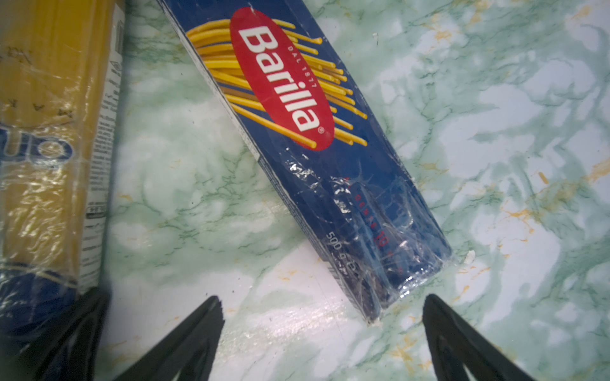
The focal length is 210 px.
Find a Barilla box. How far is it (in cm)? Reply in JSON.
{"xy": [263, 54], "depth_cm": 11.1}
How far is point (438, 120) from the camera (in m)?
0.16
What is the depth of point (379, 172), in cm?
11.5
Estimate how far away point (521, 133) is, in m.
0.17
